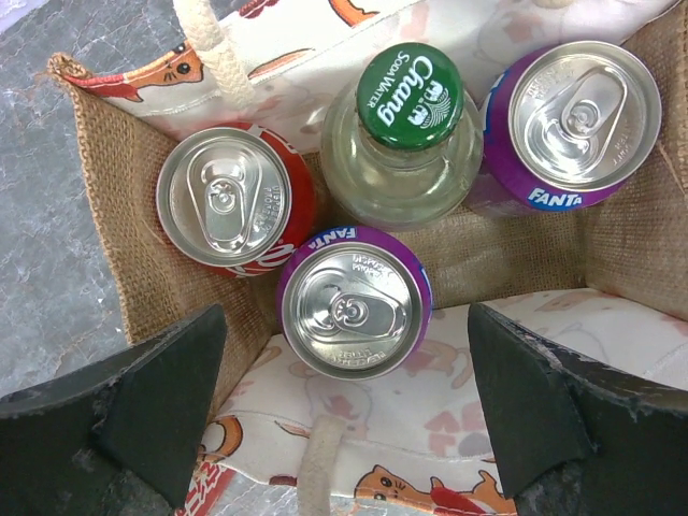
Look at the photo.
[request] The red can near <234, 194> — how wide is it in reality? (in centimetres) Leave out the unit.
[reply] 6.0
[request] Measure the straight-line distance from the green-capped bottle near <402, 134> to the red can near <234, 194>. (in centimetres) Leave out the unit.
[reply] 8.2
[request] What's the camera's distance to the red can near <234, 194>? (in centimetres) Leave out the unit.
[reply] 16.1
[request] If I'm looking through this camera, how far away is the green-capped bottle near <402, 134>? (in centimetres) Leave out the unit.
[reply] 10.3
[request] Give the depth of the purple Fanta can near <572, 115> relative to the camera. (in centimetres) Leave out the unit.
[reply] 15.1
